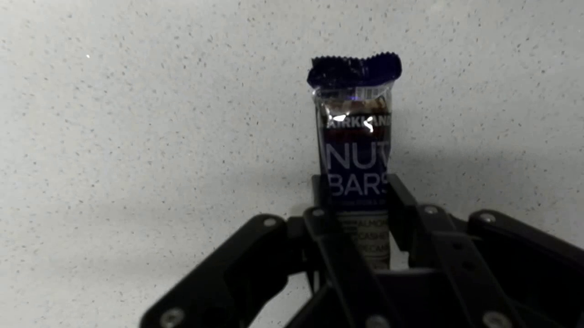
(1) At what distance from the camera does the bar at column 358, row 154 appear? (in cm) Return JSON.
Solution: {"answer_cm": 14.5}
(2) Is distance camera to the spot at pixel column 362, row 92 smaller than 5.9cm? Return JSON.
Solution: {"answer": false}
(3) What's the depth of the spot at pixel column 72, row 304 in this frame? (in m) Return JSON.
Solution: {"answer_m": 0.334}
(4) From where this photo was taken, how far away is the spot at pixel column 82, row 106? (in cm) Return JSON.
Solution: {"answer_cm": 27.9}
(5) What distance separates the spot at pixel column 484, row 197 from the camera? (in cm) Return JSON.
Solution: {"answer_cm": 30.9}
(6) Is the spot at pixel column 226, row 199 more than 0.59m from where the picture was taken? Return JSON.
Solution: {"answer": false}
